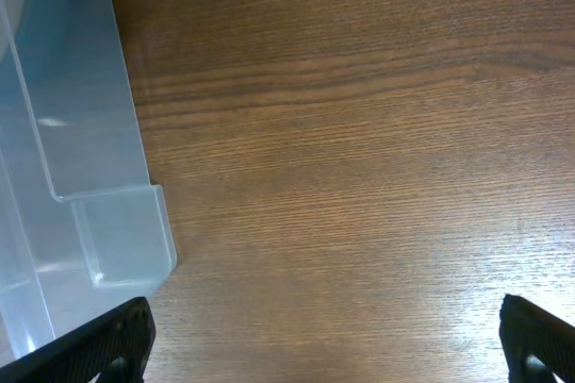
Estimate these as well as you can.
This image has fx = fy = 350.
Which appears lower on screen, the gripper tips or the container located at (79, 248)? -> the gripper tips
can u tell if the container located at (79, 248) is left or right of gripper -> left
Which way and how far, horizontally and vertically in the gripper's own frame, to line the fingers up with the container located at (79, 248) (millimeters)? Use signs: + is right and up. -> (-190, -83)
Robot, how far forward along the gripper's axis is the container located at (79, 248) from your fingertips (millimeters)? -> 154
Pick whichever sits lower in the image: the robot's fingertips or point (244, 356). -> point (244, 356)
